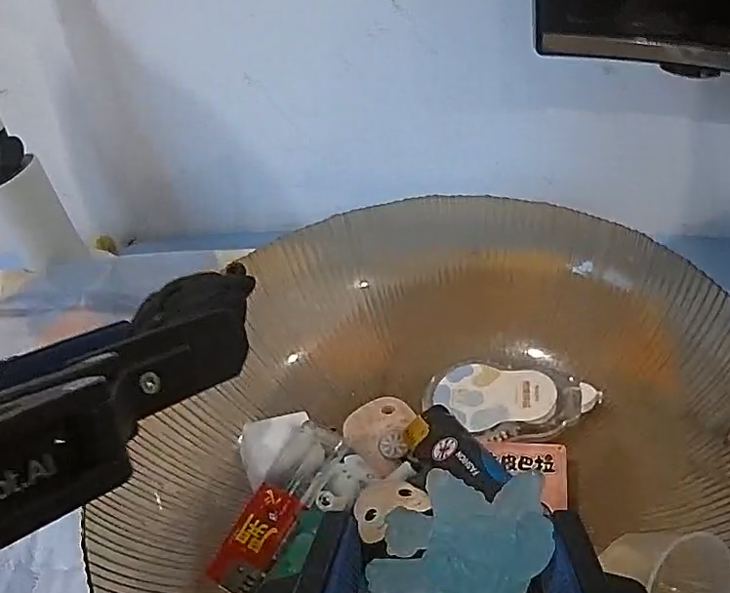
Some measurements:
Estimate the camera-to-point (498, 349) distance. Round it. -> 0.29 m
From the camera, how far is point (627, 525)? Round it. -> 0.22 m
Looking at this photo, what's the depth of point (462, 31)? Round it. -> 0.32 m
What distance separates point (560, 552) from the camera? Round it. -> 0.10 m
